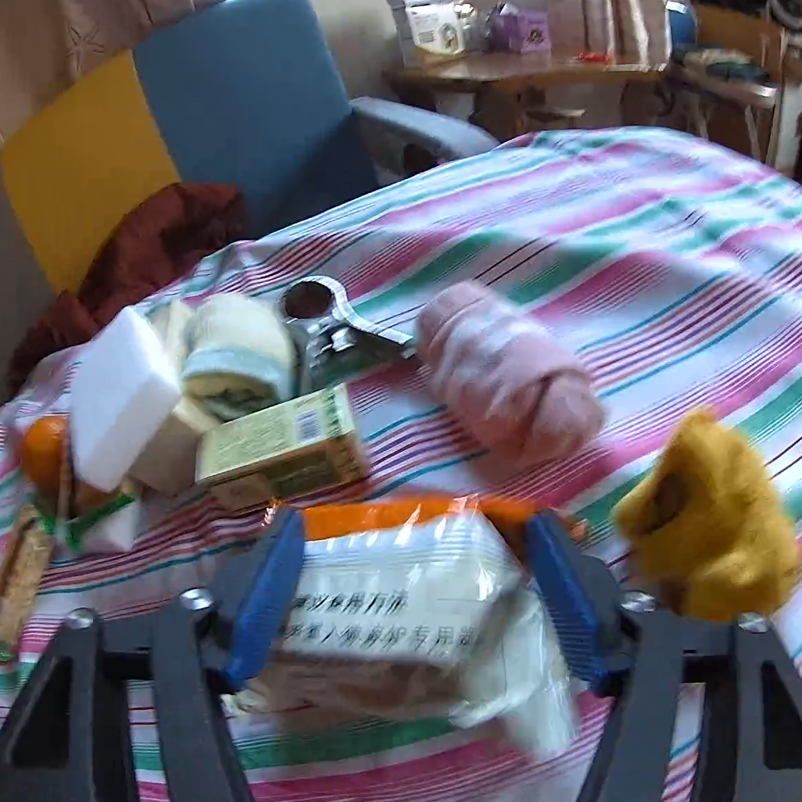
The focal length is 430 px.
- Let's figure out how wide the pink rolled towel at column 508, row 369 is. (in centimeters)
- 5.4 cm wide.
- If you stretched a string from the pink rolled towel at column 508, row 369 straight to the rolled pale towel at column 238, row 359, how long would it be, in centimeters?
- Somewhere around 12.2 cm.
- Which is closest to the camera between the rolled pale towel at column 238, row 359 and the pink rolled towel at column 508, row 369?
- The pink rolled towel is closest.
